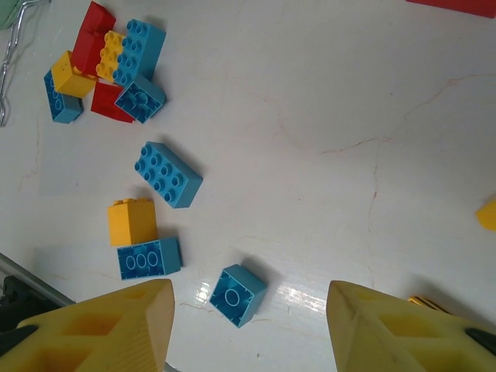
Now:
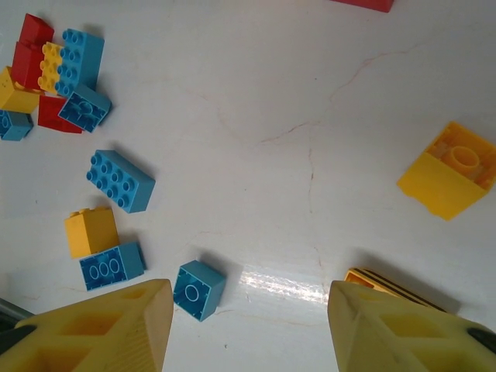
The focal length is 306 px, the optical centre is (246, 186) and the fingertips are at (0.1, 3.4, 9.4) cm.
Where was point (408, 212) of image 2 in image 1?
[481, 245]
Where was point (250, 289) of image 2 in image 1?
[292, 301]
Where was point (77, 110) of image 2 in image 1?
[132, 100]
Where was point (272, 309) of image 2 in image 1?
[313, 325]
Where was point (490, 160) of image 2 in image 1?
out of view
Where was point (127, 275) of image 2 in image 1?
[165, 270]
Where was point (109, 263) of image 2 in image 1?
[148, 255]
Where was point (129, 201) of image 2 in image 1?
[176, 196]
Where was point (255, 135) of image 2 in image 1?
[316, 145]
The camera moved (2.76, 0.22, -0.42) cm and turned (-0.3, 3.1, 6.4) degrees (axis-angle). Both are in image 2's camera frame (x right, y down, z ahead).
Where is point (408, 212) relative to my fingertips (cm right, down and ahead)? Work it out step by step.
In image 1: (481, 245)
Lens distortion: small
Corrected for the turn = (481, 245) rotated by (0.3, -3.1, -6.4) degrees = (460, 216)
Disparity in x = 460 - 408 = 52 px
Pixels from centre = 460 - 246 = 214 px
Depth = (focal length * move right - pixels from centre * move ahead) / disparity = (306 * 2.76 - 214 * (-0.42)) / 52 = (844.56 - (-89.88)) / 52 = 934.44 / 52 = 18.0 cm
Right of the camera = (x - centre x) * depth / focal length = (408 - 246) * 18.0 / 306 = 9.5 cm
Down from the camera = (y - centre y) * depth / focal length = (212 - 186) * 18.0 / 306 = 1.5 cm
Offset = (right, down, depth) - fingertips = (9.5, 1.5, 18.0) - (0.1, 3.4, 9.4) = (9.4, -1.9, 8.6) cm
Would the fingertips close on that exact spot? no
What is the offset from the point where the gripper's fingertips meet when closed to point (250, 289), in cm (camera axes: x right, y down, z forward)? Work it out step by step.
In image 1: (292, 301)
Lens distortion: small
Corrected for the turn = (292, 301) rotated by (0.3, -3.1, -6.4) degrees = (287, 293)
Disparity in x = 287 - 250 = 37 px
Pixels from centre = 287 - 246 = 41 px
Depth = (focal length * move right - pixels from centre * move ahead) / disparity = (306 * 2.76 - 41 * (-0.42)) / 37 = (844.56 - (-17.22)) / 37 = 861.78 / 37 = 23.3 cm
Right of the camera = (x - centre x) * depth / focal length = (250 - 246) * 23.3 / 306 = 0.3 cm
Down from the camera = (y - centre y) * depth / focal length = (289 - 186) * 23.3 / 306 = 7.8 cm
Offset = (right, down, depth) - fingertips = (0.3, 7.8, 23.3) - (0.1, 3.4, 9.4) = (0.2, 4.4, 13.9) cm
Would the fingertips close on that exact spot? no
